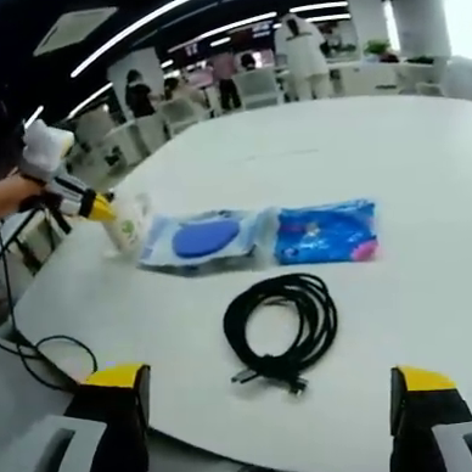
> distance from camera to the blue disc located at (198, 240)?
The camera sees the blue disc located at (198, 240) at a depth of 37 cm.
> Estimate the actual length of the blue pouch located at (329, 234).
The longest side of the blue pouch located at (329, 234) is approximately 12 cm.
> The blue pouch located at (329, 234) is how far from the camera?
Seen from the camera, the blue pouch located at (329, 234) lies at a depth of 31 cm.
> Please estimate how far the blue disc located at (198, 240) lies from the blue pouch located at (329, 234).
The blue pouch located at (329, 234) lies at a distance from the blue disc located at (198, 240) of about 18 cm.
